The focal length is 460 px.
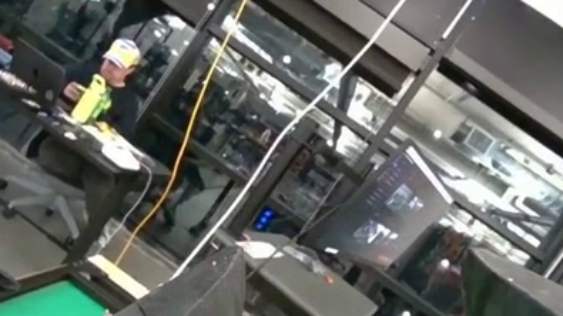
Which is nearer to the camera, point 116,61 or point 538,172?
point 116,61

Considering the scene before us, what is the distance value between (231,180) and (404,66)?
1609mm

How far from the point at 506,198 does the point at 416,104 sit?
1.006m

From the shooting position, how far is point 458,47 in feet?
10.919

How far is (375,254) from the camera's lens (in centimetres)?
147.3

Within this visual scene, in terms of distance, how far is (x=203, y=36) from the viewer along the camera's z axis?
3646 mm

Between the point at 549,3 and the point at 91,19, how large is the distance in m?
3.344

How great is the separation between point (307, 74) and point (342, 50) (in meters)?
0.364

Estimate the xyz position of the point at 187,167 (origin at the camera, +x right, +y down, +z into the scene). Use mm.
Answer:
(-757, 82, 3818)

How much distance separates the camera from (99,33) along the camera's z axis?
367.9 centimetres

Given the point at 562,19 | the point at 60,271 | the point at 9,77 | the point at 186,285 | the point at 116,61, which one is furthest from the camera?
the point at 562,19

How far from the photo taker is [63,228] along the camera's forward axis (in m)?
2.979

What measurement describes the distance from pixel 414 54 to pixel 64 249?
267.4 centimetres

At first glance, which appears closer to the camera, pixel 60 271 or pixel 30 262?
pixel 60 271

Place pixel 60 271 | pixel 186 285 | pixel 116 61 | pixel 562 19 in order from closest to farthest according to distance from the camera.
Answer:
1. pixel 186 285
2. pixel 60 271
3. pixel 116 61
4. pixel 562 19

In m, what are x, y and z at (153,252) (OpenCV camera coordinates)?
(-0.985, 0.737, 3.589)

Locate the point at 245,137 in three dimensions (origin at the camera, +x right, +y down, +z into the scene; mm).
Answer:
(-280, -160, 3777)

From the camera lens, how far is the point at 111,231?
294.1cm

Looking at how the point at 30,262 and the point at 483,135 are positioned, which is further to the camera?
the point at 483,135

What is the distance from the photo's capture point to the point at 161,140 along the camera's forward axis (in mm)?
3726

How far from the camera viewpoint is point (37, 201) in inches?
117.67

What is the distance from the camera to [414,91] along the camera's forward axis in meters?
3.428

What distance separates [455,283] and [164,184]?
2.350 m
